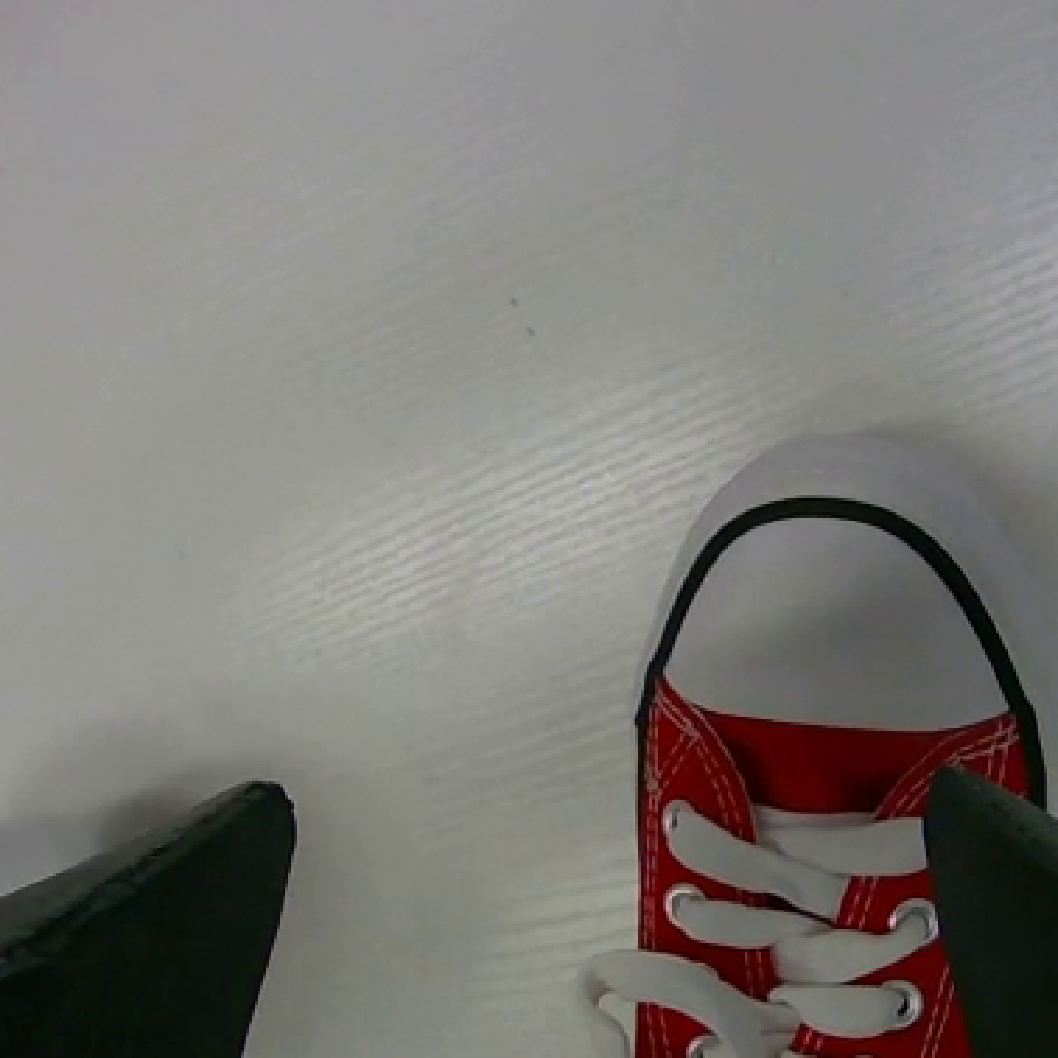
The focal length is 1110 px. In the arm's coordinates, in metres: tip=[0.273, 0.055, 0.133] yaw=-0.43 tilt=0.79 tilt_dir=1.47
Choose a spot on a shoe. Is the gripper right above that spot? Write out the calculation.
Shoe: at (827, 664)
Going straight down, the gripper lands at: (724, 712)
Gap right in the picture ~ 0.020 m
Gap up in the picture ~ 0.010 m
Picture right, in the arm's axes = (cos(yaw), sin(yaw)) = (cos(-0.43), sin(-0.43)) = (0.909, -0.417)
Picture up, in the arm's axes = (-sin(yaw), cos(yaw)) = (0.417, 0.909)
Move = gap right * picture right + gap up * picture up = 0.020 * (0.909, -0.417) + 0.010 * (0.417, 0.909) = (0.022, 0.001) m
Target = tip + move = (0.273, 0.055) + (0.022, 0.001) = (0.295, 0.056) m
Distance to move = sqrt(0.022**2 + 0.001**2) = 0.022 m
Lined up (within 0.02 m)? 0.022 >= 0.02, so no
